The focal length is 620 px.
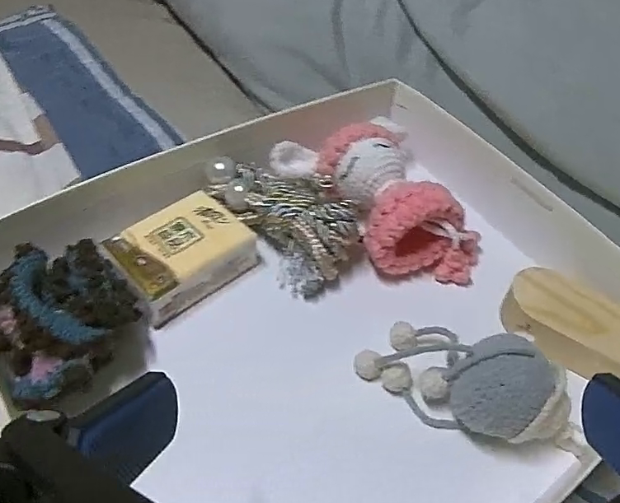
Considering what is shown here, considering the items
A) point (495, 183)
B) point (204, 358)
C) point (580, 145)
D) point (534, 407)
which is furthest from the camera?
point (495, 183)

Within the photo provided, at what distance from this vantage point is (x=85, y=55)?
1.648ft

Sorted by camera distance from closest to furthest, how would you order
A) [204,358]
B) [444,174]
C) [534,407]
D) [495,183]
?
[534,407]
[204,358]
[495,183]
[444,174]

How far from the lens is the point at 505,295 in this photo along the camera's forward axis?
34.0 cm

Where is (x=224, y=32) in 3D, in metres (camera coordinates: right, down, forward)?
(-0.078, -0.191, 0.512)

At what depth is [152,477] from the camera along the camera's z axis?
264 mm

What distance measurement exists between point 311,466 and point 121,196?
0.597 ft

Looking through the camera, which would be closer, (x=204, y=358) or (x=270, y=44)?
(x=204, y=358)

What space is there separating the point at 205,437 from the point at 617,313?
0.238 metres

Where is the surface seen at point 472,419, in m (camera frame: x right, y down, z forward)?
(0.073, 0.078, 0.269)

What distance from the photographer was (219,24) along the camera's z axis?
51.6 cm

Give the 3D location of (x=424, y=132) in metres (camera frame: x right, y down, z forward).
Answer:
(0.080, -0.085, 0.425)

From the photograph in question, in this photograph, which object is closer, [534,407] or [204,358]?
[534,407]

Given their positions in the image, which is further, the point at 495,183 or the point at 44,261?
the point at 495,183

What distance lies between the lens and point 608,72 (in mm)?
349

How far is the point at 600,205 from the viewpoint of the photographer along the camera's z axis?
33.9 centimetres

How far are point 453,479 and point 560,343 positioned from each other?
10.1cm

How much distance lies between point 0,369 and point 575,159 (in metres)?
0.334

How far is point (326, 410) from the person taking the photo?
0.297 meters

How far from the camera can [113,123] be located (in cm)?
43.8

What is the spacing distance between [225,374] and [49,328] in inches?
3.74

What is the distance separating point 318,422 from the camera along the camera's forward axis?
29.3 centimetres

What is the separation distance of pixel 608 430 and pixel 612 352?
0.216 m
